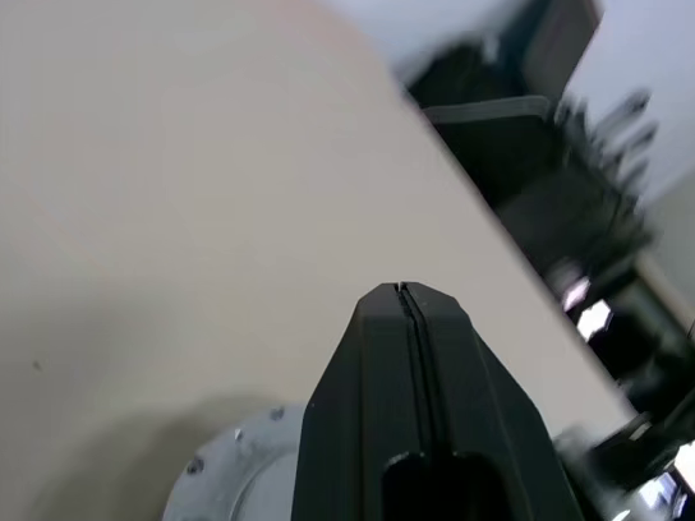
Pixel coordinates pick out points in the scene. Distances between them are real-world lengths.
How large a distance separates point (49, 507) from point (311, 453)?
12.0 cm

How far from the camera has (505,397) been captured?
65mm

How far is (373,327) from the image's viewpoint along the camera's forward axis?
0.07 meters

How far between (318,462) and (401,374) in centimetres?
1.5

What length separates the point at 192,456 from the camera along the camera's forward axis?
0.17 meters

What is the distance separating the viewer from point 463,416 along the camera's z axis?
0.06 metres

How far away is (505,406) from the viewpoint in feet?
0.21

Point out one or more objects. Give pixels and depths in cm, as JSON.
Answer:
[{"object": "lid", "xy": [224, 499], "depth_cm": 16.7}]

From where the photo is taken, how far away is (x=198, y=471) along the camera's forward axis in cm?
16.8

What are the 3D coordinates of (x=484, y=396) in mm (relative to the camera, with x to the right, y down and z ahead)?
(18, 17, 64)

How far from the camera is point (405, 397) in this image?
0.06m

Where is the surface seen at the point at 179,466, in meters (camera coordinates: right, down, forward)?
(-0.058, 0.071, 0.171)

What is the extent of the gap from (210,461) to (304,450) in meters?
0.12

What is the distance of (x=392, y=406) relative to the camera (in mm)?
62
